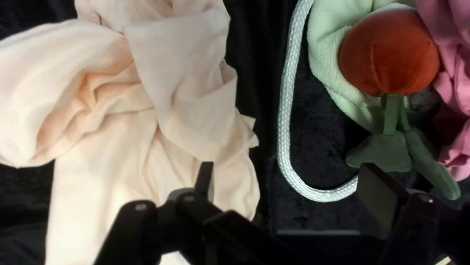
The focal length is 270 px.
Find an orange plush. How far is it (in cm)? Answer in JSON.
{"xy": [389, 53], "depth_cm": 21.2}
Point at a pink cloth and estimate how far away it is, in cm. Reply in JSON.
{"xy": [444, 14], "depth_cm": 19.3}
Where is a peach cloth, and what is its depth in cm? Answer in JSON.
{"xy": [118, 78], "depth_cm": 20.3}
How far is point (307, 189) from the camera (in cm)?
30.9
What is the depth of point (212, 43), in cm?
23.5
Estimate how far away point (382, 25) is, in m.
0.216
